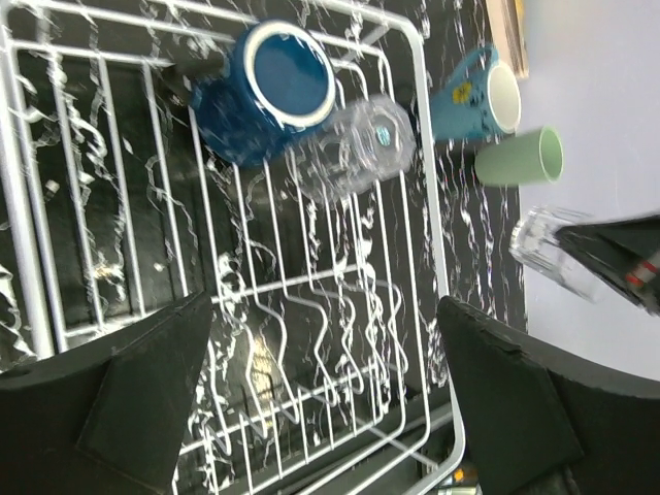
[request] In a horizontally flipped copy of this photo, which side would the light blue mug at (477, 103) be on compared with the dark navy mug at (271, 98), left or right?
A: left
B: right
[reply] A
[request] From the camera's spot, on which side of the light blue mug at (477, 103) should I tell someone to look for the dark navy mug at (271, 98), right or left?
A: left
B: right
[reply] A
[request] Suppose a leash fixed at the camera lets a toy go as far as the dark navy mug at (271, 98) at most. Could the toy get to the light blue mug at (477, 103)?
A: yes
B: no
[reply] B
